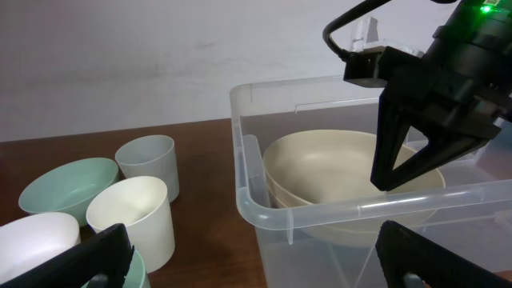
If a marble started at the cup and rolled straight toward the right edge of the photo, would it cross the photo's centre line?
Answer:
yes
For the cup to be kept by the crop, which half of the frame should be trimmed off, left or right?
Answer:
right
